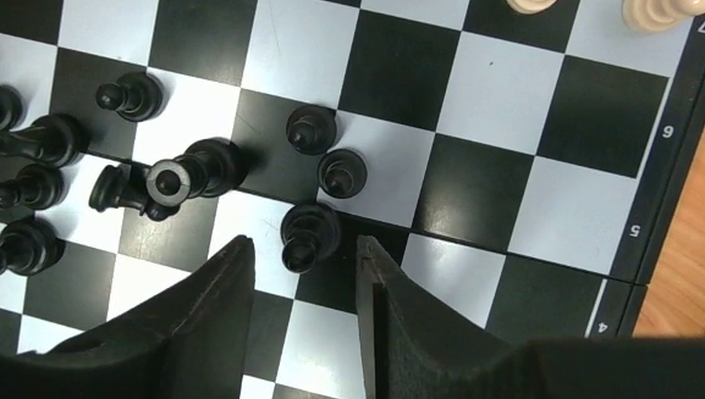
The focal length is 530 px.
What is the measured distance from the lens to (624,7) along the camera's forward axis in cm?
15.5

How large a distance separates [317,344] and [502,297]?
6.4cm

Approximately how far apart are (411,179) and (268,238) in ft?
0.166

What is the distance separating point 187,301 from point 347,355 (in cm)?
9.8

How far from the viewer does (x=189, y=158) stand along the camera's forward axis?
145 mm

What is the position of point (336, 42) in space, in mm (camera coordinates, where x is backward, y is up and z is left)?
(-161, 49, 5)

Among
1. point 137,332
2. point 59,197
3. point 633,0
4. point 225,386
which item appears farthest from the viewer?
point 59,197

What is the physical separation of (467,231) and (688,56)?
0.272 ft

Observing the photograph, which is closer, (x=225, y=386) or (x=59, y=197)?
(x=225, y=386)

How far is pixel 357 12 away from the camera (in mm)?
160

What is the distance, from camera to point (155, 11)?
0.162m

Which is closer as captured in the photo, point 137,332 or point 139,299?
point 137,332

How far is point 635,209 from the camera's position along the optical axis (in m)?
0.168

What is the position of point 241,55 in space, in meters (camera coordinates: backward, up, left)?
(-0.163, 0.046, 0.035)

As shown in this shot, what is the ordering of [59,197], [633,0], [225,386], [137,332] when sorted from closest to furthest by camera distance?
[137,332] < [225,386] < [633,0] < [59,197]

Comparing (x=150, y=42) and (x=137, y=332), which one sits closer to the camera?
(x=137, y=332)

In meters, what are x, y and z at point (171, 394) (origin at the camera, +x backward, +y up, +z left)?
(-0.069, -0.026, 0.024)

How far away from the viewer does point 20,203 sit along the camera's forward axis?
163mm

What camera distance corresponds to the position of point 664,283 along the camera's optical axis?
0.617 feet

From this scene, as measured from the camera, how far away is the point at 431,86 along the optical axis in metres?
0.163

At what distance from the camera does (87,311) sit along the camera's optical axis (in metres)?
0.183

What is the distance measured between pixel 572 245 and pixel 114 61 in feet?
0.522

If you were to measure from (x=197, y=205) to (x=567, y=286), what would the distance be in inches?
4.85
